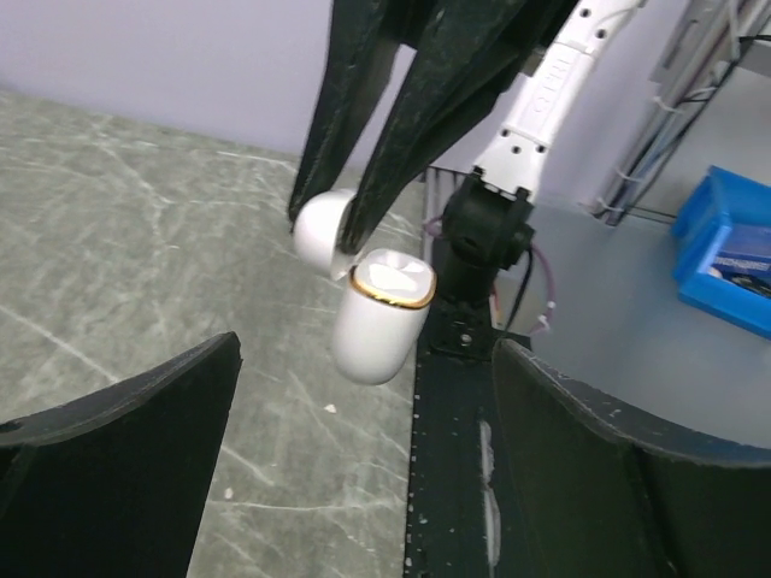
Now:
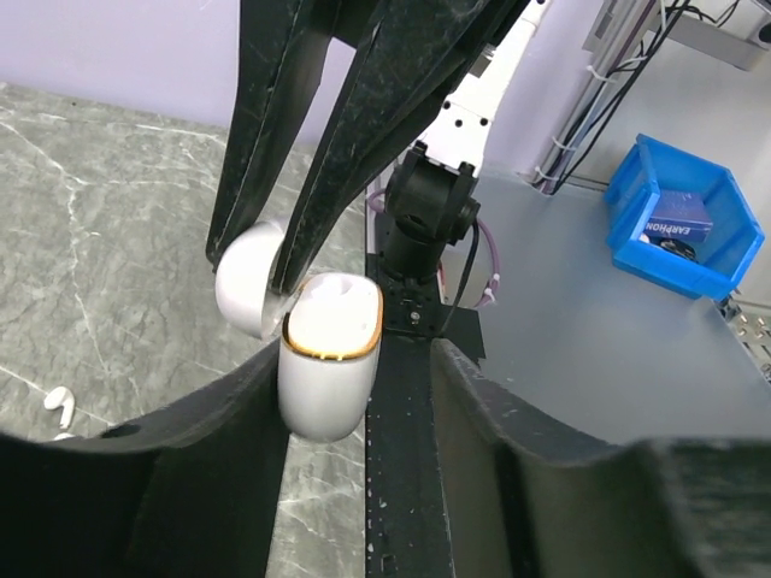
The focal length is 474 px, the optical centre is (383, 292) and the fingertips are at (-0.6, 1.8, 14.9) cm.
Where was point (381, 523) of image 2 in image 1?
[420, 538]
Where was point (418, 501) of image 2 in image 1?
[459, 521]
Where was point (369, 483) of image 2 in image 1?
[411, 498]
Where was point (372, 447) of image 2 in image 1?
[417, 463]
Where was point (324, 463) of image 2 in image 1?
[368, 473]
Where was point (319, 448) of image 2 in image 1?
[365, 459]
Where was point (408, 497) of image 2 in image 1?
[449, 516]
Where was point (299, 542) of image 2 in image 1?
[339, 548]
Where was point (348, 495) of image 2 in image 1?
[390, 508]
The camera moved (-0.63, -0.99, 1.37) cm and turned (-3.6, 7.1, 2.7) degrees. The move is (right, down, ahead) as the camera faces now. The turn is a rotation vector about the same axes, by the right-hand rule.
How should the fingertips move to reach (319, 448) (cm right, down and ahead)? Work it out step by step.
In image 1: (365, 459)
Lens distortion: small
Corrected for the turn = (365, 459) rotated by (3.6, -7.1, -2.7) degrees = (314, 430)
Shift in y = 430 - 448 = -18 px
Pixels from centre = 430 - 292 = 138 px
Depth = (focal length * move down - pixels from centre * move ahead) / shift = (474 * (-0.99) - 138 * 1.37) / (-18) = (-469.26 - 189.06) / (-18) = -658.32 / (-18) = 36.6 cm
Right of the camera: about -5.0 cm
Down from the camera: about 12.2 cm
From the fingertips = (right, down, depth) - fingertips = (-5.0, 12.2, 36.6) - (-0.6, 1.8, 14.9) = (-4.4, 10.4, 21.7) cm
Would closing now pinch that exact spot? no
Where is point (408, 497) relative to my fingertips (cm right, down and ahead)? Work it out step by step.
In image 1: (449, 516)
Lens distortion: small
Corrected for the turn = (449, 516) rotated by (3.6, -7.1, -2.7) degrees = (398, 477)
Shift in y = 477 - 497 = -20 px
Pixels from centre = 477 - 292 = 185 px
Depth = (focal length * move down - pixels from centre * move ahead) / shift = (474 * (-0.99) - 185 * 1.37) / (-20) = (-469.26 - 253.45) / (-20) = -722.71 / (-20) = 36.1 cm
Right of the camera: about 1.9 cm
Down from the camera: about 15.8 cm
From the fingertips = (right, down, depth) - fingertips = (1.9, 15.8, 36.1) - (-0.6, 1.8, 14.9) = (2.5, 14.0, 21.2) cm
Would closing now pinch that exact spot? no
